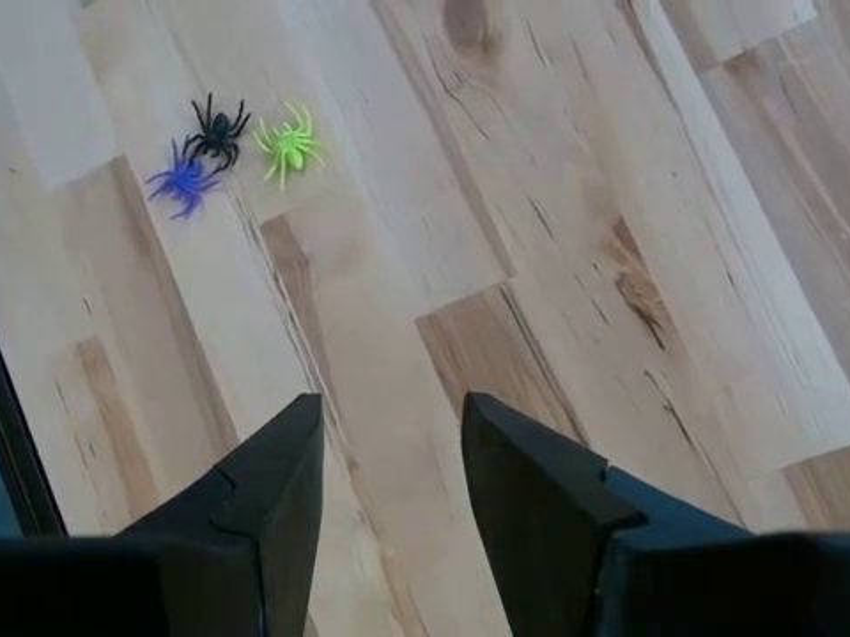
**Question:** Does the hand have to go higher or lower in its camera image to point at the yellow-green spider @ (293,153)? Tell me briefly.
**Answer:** The gripper should go up.

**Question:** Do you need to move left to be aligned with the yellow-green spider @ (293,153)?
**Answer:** yes

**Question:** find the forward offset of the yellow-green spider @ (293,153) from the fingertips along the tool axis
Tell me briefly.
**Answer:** Around 6.1 inches to go.

